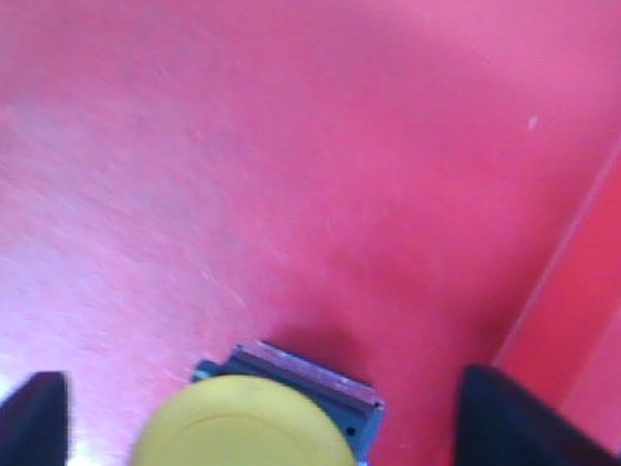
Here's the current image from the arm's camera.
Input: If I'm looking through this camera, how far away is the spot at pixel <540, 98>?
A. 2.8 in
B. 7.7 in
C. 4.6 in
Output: B
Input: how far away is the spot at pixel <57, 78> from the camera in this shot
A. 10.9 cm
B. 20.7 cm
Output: B
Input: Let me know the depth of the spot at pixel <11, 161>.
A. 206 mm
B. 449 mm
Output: A
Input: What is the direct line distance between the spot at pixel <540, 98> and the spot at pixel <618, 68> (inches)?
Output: 0.8 in
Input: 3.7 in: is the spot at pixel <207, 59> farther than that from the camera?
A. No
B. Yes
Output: B
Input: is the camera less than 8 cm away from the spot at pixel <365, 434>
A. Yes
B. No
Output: B
